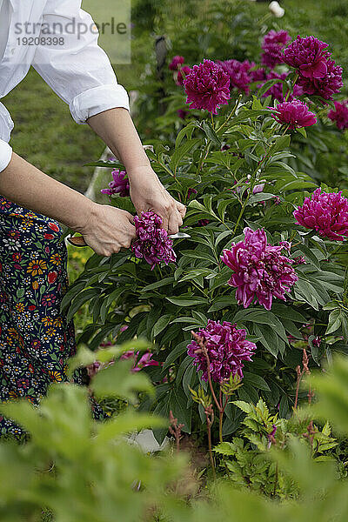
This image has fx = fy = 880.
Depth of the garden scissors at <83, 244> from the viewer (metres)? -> about 1.365 metres
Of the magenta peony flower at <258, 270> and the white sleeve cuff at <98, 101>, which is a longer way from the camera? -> the white sleeve cuff
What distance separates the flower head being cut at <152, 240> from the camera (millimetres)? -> about 1266 millimetres
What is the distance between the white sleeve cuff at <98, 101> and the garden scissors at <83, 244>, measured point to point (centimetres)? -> about 24.5 centimetres
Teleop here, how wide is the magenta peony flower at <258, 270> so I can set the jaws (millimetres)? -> about 101 millimetres
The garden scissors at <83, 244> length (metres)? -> about 0.189 metres
